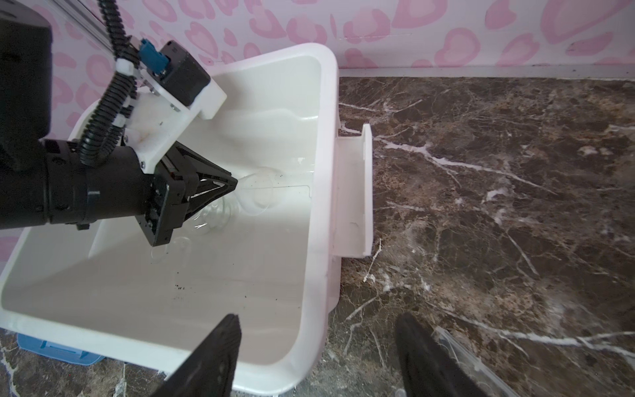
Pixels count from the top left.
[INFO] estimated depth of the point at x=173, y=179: 17.9 cm
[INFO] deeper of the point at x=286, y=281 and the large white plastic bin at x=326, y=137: the point at x=286, y=281
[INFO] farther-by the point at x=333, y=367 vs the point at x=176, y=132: 7.8 cm
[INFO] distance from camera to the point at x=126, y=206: 17.9 cm
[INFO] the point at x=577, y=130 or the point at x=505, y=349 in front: the point at x=505, y=349
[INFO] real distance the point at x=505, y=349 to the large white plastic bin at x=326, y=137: 26.2 cm
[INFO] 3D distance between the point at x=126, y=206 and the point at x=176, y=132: 6.8 cm
